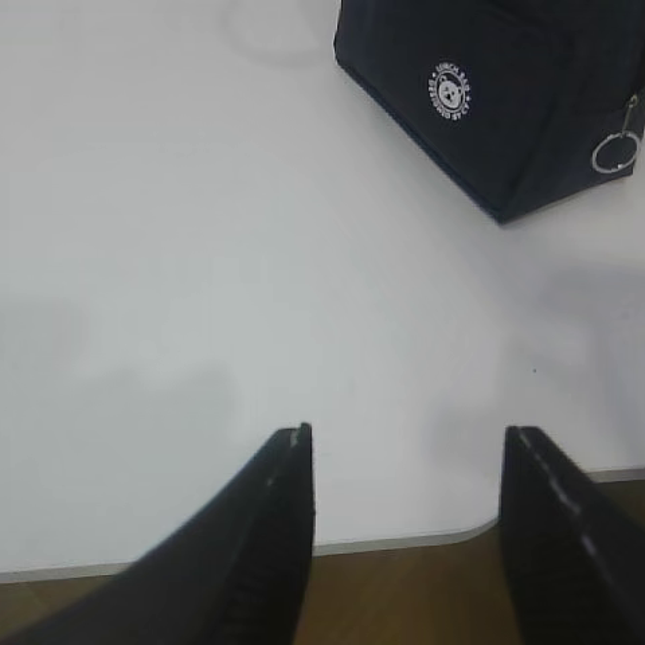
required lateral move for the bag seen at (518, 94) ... right
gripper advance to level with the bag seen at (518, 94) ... 10.7 inches
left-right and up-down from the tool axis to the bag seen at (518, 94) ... 2.4 inches right and 1.9 inches up
